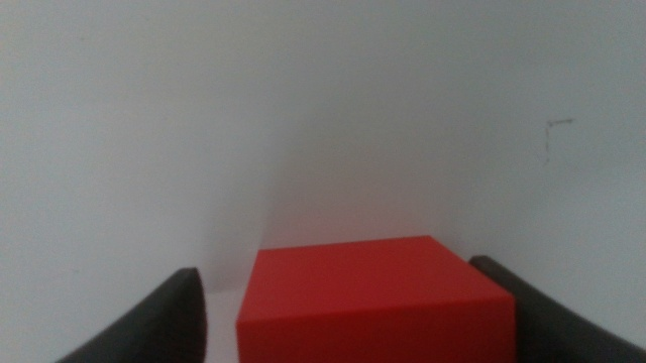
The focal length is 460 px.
How far does the red cube located at <372, 296> sit from the gripper fingertips? I need it in inches. Digits only.

0.9

